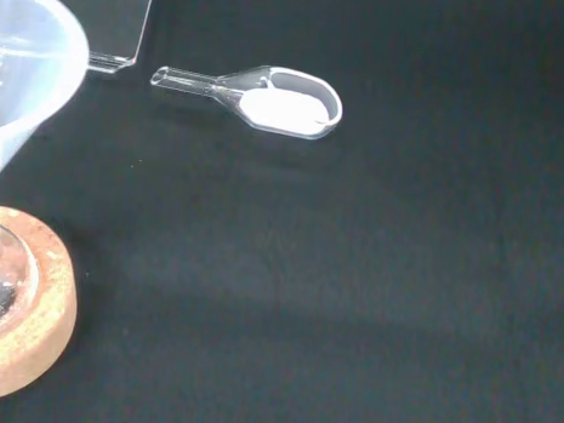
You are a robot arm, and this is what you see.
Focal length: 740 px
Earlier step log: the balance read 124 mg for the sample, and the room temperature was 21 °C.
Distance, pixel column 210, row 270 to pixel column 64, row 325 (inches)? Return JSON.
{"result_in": 2.9}
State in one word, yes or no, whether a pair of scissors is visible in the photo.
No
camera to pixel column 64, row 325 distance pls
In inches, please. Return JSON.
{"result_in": 12.6}
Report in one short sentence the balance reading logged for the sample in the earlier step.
The balance read 124 mg for the sample.
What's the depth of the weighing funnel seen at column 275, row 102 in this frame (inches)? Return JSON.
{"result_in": 16.1}
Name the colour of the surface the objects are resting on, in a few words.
Dark grey to black
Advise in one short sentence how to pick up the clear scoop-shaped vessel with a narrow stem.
Grip it gently and keep it level so that its contents do not spill.
